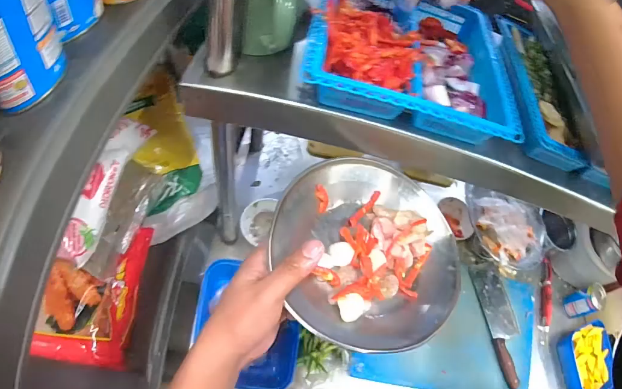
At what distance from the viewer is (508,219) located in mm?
691

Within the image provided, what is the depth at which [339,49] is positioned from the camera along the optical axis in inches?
13.97

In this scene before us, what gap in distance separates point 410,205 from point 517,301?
59.5cm

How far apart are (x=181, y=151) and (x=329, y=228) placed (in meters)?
0.32

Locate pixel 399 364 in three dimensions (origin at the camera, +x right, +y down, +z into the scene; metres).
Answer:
(0.171, 0.335, 0.665)

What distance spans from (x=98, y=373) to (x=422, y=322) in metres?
0.41

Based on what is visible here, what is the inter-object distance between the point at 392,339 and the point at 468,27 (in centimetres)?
42.0

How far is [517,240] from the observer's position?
692mm

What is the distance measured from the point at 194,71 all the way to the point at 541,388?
3.162 ft

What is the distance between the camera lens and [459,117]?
0.33 metres

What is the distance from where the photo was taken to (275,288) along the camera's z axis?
0.29 m

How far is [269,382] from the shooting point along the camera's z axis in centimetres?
54.2

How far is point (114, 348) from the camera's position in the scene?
44.1 cm

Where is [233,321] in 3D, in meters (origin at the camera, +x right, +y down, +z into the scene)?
(-0.064, 0.100, 0.283)

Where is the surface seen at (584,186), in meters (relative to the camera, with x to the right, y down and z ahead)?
(0.368, -0.025, 0.408)

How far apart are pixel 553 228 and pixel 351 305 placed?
0.74 meters

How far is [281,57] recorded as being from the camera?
38.6 cm

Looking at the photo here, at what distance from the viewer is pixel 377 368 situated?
65.7cm
